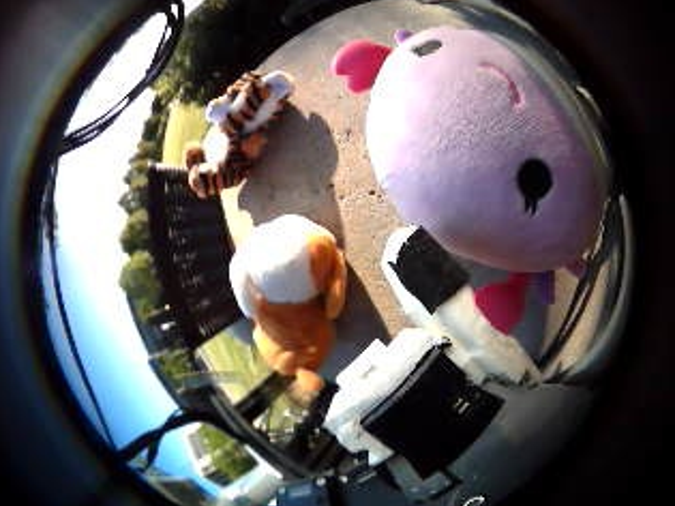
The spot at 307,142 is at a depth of 0.148 metres.
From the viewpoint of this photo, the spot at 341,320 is 0.187 metres away.
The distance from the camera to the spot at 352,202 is 0.142 metres.
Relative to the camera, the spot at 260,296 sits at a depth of 0.119 metres.
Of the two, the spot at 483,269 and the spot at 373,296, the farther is the spot at 373,296.
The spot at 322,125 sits 0.135 metres from the camera.
